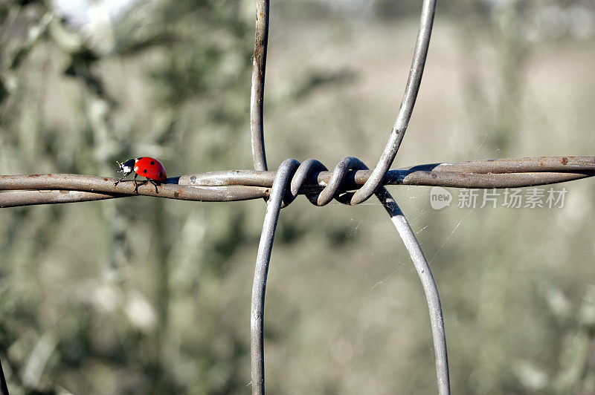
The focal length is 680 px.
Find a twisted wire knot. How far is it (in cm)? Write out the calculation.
Pixel: (323, 191)
Opposite edges: (286, 183), (367, 168)
Span in pixels = √((367 − 286)² + (183 − 168)²) = 82 px
True span ≈ 1.2 cm
Distance = focal length × true span / span in pixels = 680 × 1.2 / 82 = 10.0 cm
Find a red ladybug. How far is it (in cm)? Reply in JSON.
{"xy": [143, 171], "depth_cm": 11.1}
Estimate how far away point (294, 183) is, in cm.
9.7
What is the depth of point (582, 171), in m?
0.108
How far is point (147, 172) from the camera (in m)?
0.111
